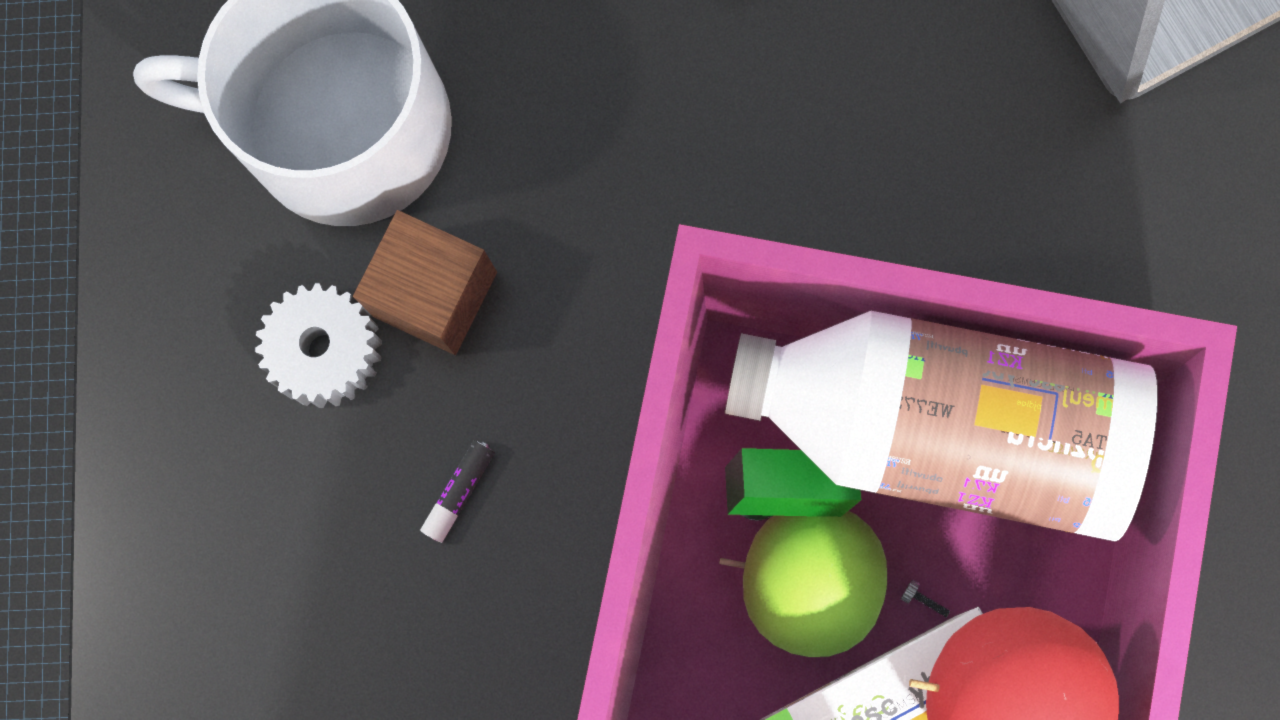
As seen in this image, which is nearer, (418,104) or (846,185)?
(418,104)

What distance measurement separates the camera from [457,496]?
2.497 feet

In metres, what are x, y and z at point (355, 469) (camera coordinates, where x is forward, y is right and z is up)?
(0.776, -0.120, -0.046)

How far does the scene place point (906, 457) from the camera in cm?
64.1

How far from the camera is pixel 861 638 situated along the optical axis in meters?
0.712

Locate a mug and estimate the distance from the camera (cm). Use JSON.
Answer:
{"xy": [317, 102], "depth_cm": 80.3}

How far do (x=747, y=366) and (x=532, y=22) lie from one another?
22.9 centimetres

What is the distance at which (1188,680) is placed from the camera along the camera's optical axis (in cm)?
74.0

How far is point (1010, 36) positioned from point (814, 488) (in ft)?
0.776

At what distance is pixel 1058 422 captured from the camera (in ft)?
2.077

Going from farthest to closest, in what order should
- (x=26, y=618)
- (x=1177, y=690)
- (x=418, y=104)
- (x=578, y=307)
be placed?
(x=26, y=618) → (x=578, y=307) → (x=418, y=104) → (x=1177, y=690)

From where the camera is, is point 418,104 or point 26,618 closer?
point 418,104

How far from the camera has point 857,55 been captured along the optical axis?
2.611 ft

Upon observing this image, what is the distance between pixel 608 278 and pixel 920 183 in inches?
5.49

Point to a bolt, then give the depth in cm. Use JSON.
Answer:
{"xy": [922, 598], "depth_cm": 74.3}

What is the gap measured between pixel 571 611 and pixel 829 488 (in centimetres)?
13.5

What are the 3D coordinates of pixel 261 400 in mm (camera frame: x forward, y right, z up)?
(784, -162, -17)

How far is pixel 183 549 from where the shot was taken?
774mm

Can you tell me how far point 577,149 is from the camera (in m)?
0.796
